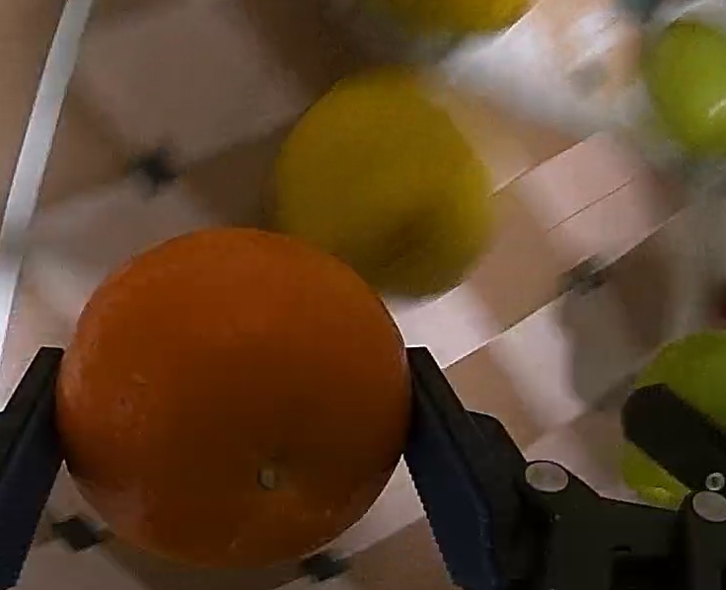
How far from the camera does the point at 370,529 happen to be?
0.671 ft

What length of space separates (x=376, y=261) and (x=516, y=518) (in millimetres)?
79

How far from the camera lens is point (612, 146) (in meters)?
0.238

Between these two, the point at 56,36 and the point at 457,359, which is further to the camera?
the point at 457,359

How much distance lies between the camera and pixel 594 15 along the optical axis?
0.738ft

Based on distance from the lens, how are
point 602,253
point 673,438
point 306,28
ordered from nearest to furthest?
point 673,438
point 306,28
point 602,253

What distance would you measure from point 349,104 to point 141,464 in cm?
9.9

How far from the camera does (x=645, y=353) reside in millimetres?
250

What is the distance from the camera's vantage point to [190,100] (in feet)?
0.568

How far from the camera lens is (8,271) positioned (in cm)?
15.5

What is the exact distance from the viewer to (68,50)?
158 millimetres

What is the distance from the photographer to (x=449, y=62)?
0.184 metres

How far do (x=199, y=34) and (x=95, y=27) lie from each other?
0.034m

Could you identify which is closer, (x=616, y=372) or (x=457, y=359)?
(x=457, y=359)

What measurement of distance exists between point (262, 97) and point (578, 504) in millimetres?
152

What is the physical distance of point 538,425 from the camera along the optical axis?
0.228 metres

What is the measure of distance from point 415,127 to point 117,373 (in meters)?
0.092

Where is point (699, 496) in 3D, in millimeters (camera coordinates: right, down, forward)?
(53, 32, 80)

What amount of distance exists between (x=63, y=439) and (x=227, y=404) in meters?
0.032

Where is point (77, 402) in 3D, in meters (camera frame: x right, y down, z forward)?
(-0.042, 0.017, 0.083)

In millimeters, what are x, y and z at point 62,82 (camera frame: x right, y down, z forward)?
(-90, -63, 158)

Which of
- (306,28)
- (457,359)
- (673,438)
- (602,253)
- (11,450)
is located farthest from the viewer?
(602,253)
